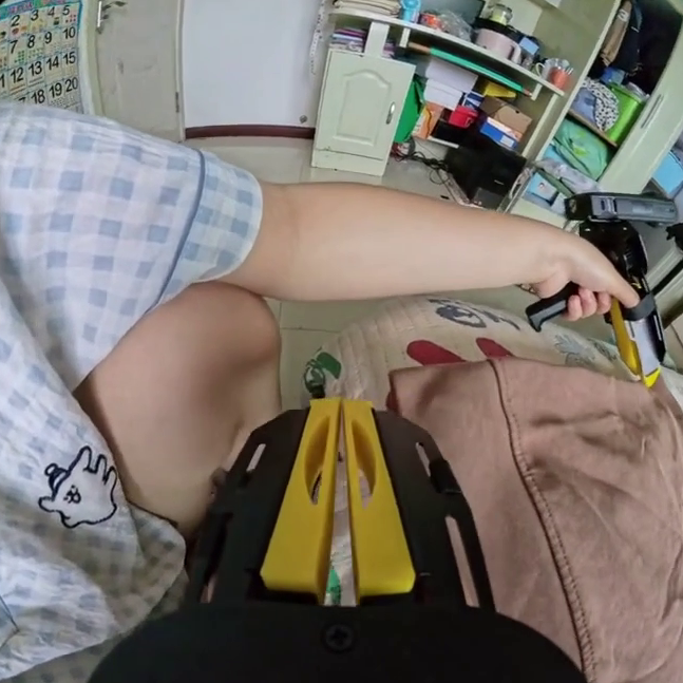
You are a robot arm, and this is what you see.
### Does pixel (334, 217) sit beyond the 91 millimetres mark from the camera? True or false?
True.

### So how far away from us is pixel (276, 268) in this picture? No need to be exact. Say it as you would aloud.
One hundred ninety-four millimetres.

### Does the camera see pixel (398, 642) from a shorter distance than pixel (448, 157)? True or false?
True.

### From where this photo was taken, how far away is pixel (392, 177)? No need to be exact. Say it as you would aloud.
One thousand eight hundred twenty-four millimetres.

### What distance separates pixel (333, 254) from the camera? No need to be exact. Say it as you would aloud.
One hundred ninety-eight millimetres.

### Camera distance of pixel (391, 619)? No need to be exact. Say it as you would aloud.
Thirty-seven millimetres.

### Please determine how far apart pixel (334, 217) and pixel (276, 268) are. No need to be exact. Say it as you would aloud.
Fifty millimetres.

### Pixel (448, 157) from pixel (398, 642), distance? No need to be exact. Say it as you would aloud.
Two thousand six hundred twenty-five millimetres.

